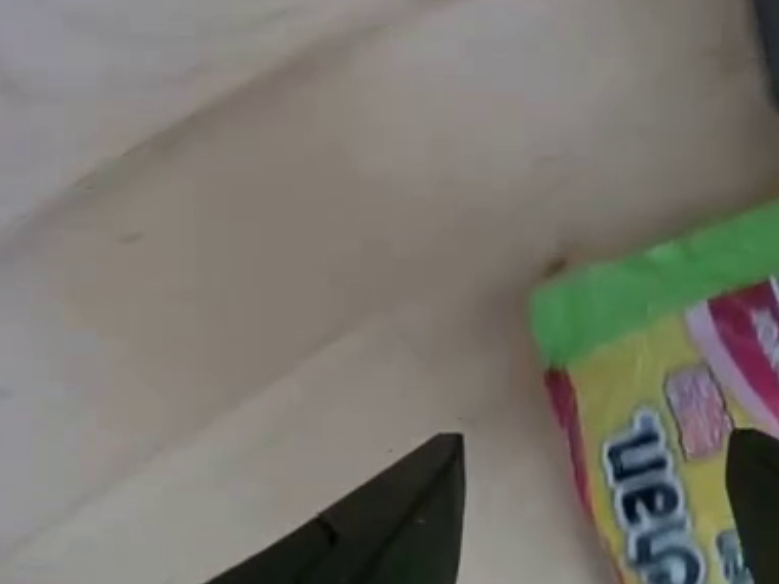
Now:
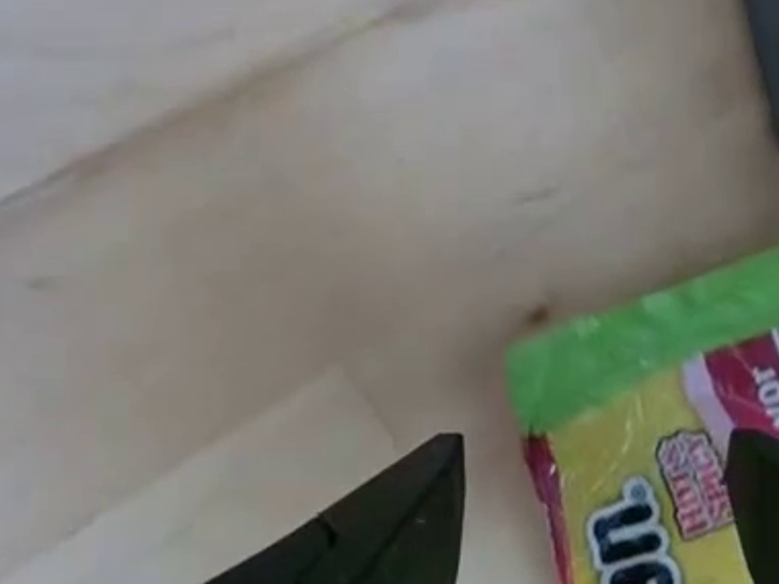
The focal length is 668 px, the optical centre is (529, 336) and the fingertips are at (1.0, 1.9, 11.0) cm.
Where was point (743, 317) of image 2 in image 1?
[742, 266]
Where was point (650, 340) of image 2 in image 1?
[657, 287]
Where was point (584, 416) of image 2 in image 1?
[599, 352]
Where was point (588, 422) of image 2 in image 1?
[603, 357]
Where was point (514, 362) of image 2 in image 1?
[535, 308]
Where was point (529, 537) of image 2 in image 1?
[548, 463]
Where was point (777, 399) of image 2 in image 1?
[773, 339]
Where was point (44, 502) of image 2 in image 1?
[130, 430]
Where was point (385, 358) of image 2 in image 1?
[420, 304]
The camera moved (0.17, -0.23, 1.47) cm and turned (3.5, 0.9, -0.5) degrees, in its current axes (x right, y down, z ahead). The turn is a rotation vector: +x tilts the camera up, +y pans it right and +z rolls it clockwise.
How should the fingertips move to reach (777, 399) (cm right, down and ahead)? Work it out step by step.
Match in image 1: (773, 339)
Lens distortion: small, but the parallax is too slight for a reliable depth
Estimated depth ~ 12.3 cm
Right of the camera = (x - centre x) * depth / focal length = (777 - 529) * 12.3 / 668 = 4.6 cm
Down from the camera = (y - centre y) * depth / focal length = (399 - 336) * 12.3 / 668 = 1.2 cm
Offset = (right, down, depth) - fingertips = (4.6, 1.2, 12.3) - (1.0, 1.9, 11.0) = (3.6, -0.7, 1.3) cm
Between the fingers? no
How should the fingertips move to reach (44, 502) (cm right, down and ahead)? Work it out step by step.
Match in image 1: (130, 430)
Lens distortion: small
With the camera's turn undone = (130, 430) rotated by (-3.5, -0.9, 0.5) degrees = (110, 470)
Parallax in x = 110 - 44 = 66 px
Pixels from centre = 110 - 529 = -419 px
Depth = (focal length * move right - pixels from centre * move ahead) / parallax = (668 * 0.17 - (-419) * 1.47) / 66 = (113.56 - (-615.93)) / 66 = 729.49 / 66 = 11.1 cm
Right of the camera = (x - centre x) * depth / focal length = (44 - 529) * 11.1 / 668 = -8.1 cm
Down from the camera = (y - centre y) * depth / focal length = (502 - 336) * 11.1 / 668 = 2.8 cm
Offset = (right, down, depth) - fingertips = (-8.1, 2.8, 11.1) - (1.0, 1.9, 11.0) = (-9.1, 0.9, 0.1) cm
Between the fingers? no
